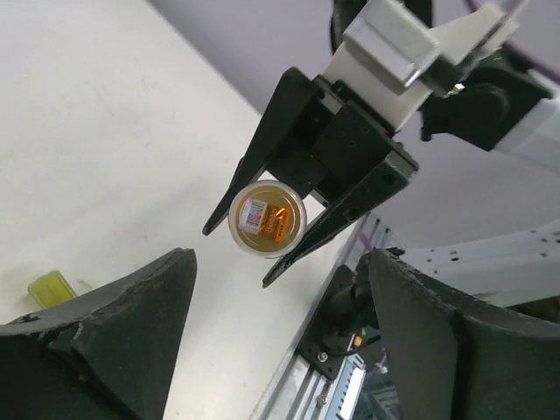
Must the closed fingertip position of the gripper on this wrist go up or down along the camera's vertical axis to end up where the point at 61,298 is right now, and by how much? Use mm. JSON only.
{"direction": "down", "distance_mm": 62}

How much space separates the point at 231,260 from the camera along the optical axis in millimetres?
482

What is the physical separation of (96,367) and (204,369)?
0.343 meters

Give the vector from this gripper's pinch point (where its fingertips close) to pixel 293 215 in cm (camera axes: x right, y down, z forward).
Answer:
(0.7, -1.7, 4.0)

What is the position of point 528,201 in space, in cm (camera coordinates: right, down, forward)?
(45.7, -2.2, 62.6)

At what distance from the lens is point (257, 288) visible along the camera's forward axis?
1.583ft

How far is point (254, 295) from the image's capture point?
1.553 feet

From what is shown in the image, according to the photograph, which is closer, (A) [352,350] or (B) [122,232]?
(B) [122,232]

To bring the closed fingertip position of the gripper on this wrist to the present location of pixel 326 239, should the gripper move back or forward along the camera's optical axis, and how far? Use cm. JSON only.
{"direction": "forward", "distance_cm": 8.8}

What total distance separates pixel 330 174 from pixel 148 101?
0.416 metres

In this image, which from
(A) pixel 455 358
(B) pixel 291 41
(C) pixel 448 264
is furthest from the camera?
(B) pixel 291 41

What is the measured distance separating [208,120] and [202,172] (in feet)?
0.420

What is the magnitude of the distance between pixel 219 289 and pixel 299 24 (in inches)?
20.19

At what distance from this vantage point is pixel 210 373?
383mm

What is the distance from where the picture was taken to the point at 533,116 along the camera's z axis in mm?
251

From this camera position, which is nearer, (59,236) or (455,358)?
(455,358)

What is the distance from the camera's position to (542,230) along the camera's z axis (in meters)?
0.373

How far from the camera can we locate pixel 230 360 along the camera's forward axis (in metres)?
0.404

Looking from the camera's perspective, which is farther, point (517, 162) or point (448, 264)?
point (517, 162)

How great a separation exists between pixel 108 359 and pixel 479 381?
7.7 cm

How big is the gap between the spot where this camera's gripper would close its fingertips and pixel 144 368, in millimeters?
71

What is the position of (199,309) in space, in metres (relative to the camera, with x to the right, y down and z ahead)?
(-0.099, 0.117, 0.416)

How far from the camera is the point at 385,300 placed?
121mm

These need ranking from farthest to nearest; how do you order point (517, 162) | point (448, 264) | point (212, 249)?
1. point (517, 162)
2. point (212, 249)
3. point (448, 264)

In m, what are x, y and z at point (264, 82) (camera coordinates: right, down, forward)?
(-0.034, -0.279, 0.731)

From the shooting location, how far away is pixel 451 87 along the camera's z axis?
168mm

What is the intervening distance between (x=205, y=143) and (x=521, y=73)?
448 mm
